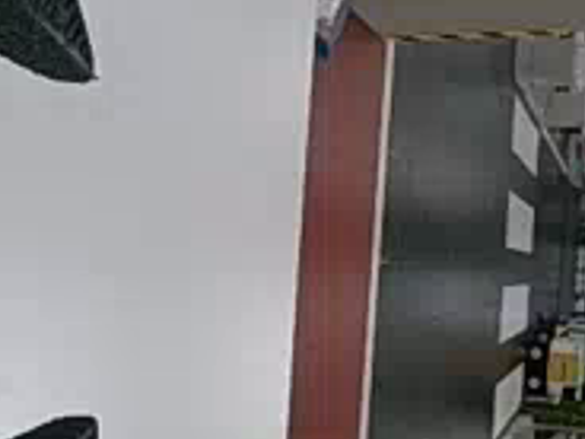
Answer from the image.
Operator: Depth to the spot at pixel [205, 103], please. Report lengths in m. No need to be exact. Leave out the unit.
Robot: 0.46
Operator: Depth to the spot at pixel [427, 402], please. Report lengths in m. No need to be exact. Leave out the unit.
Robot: 4.19
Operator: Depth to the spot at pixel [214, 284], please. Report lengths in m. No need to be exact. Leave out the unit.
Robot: 0.48
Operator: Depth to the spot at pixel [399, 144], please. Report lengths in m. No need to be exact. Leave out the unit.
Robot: 3.48
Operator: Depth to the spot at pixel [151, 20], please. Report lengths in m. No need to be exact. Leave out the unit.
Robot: 0.41
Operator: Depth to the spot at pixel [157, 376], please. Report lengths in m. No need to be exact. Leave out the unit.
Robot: 0.43
